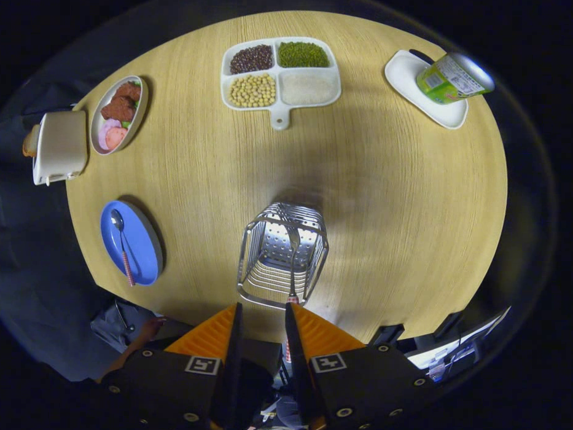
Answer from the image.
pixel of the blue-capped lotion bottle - blue-capped lotion bottle not found
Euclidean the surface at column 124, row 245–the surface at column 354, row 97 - 21.3 inches
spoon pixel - column 122, row 245
